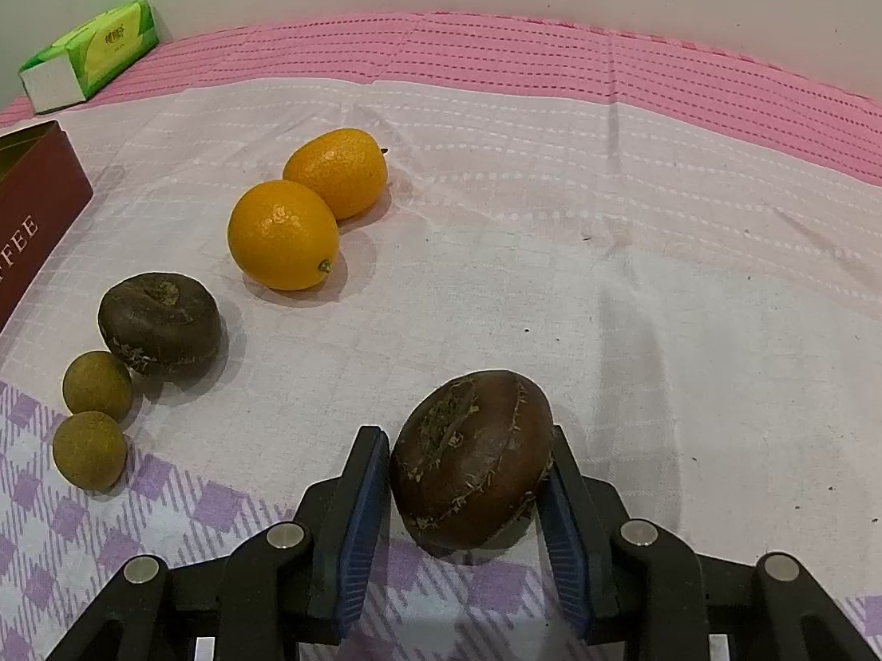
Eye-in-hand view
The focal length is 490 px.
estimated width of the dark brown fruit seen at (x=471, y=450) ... 4.0 centimeters
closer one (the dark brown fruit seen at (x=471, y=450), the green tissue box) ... the dark brown fruit
